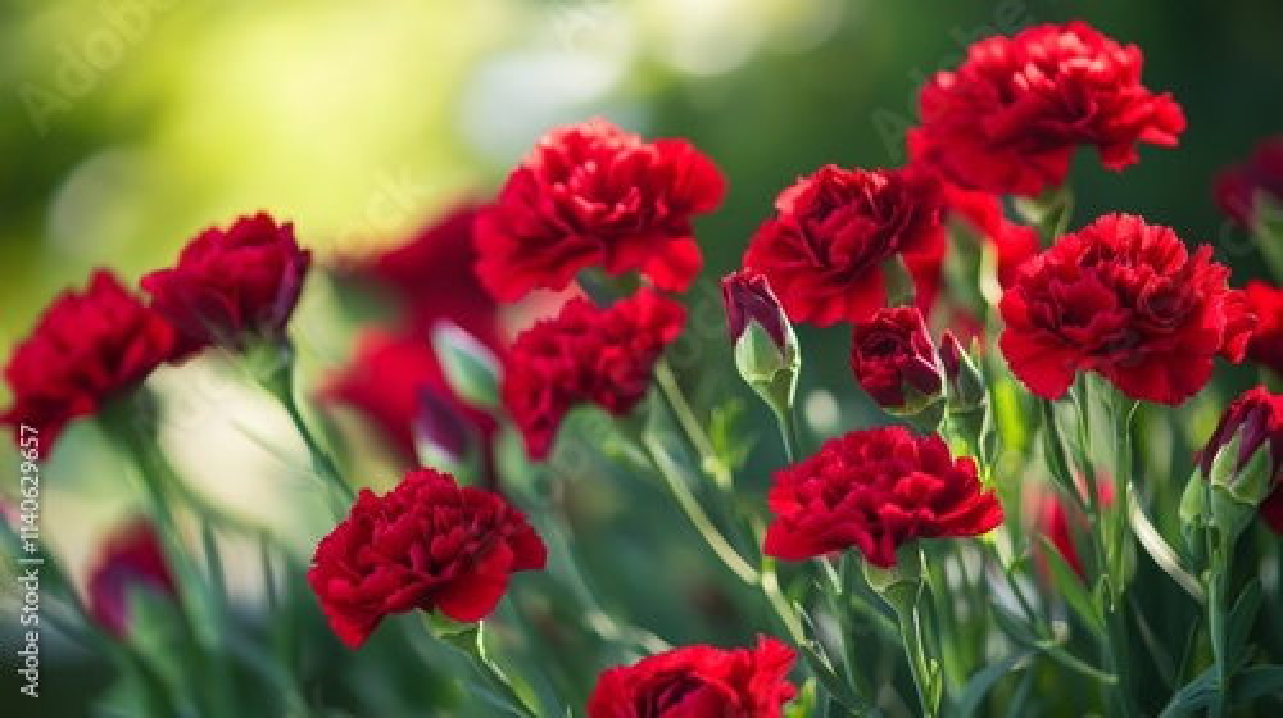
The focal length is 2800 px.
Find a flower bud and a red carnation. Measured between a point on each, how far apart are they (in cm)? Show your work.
Flower bud: pixel (760, 337), depth: about 66.9 cm
Red carnation: pixel (1040, 111), depth: about 68.8 cm
Gap across the image: about 8.9 cm
Depth gap = 68.8 - 66.9 = 1.9 cm
Total distance = sqrt(gap across the image^2 + depth gap^2) = sqrt(8.9^2 + 1.9^2) = 9.1 cm
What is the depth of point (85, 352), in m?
0.757
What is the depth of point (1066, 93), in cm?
68.6
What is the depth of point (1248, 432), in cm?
63.3
